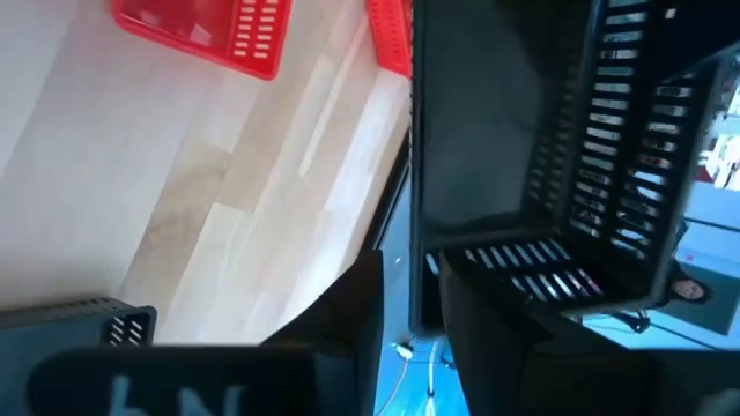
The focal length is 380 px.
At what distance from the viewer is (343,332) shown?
6.3 cm

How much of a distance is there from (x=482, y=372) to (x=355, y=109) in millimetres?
408

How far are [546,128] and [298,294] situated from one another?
351mm

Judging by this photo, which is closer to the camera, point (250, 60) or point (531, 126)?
point (531, 126)

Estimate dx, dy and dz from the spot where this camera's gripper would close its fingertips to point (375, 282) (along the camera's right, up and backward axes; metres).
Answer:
(-0.010, 0.001, 0.024)

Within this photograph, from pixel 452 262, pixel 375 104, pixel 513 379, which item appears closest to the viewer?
pixel 513 379

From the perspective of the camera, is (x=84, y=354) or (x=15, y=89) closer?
(x=84, y=354)

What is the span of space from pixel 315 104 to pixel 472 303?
35.7cm

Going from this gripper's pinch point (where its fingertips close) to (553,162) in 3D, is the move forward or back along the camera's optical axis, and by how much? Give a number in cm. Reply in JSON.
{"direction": "forward", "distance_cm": 10.8}

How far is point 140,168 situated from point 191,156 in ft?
0.133

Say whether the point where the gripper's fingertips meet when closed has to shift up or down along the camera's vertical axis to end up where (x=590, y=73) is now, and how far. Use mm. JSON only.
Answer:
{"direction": "up", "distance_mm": 90}

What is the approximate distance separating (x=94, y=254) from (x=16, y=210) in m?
0.057

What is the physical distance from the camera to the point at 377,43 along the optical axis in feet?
1.422

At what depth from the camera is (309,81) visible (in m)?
0.387

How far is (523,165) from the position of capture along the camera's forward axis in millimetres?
217

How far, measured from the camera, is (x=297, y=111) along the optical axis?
1.266 feet

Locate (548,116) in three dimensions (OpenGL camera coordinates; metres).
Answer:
(0.100, 0.050, -0.209)

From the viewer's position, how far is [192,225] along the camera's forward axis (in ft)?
1.097

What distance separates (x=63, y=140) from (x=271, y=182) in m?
0.174

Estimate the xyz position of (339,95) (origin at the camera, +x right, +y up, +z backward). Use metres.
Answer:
(-0.036, 0.125, -0.425)

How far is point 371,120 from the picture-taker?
479mm

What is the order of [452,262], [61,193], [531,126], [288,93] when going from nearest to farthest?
[452,262], [531,126], [61,193], [288,93]

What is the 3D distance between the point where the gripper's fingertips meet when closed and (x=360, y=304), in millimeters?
38

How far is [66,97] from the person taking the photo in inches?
9.49

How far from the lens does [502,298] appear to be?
0.074 m

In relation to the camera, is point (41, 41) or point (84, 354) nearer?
point (84, 354)

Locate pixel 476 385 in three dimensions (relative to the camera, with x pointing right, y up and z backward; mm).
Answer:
(22, -37, -77)
